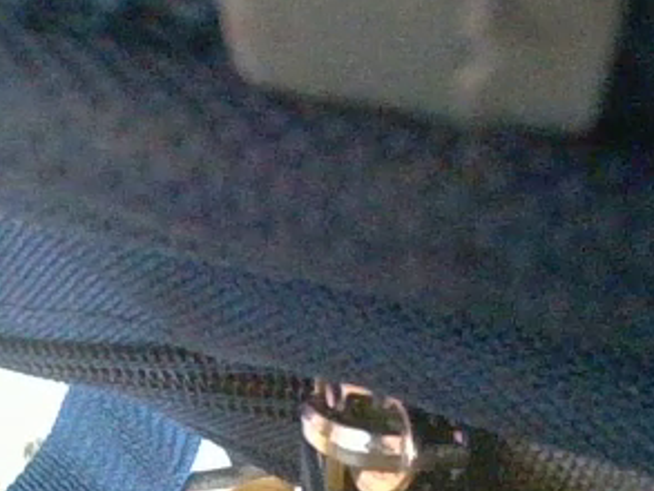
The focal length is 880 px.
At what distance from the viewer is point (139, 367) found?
8.8 cm

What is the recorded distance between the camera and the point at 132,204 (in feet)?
0.158

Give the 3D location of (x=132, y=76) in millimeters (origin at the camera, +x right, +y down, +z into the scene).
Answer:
(-11, -9, 47)

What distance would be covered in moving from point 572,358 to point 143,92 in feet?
0.094

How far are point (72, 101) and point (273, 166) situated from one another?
0.038 ft

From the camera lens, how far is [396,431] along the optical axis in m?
0.077

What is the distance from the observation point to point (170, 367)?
87 millimetres

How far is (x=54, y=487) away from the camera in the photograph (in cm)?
14.6

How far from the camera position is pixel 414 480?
78mm

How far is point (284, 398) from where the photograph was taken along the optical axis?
8.3cm

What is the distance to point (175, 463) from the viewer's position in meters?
0.136

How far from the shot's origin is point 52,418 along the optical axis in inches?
5.86

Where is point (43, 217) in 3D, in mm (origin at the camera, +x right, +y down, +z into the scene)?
(-17, -2, 51)

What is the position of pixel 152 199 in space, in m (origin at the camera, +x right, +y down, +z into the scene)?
(-0.009, -0.003, 0.048)
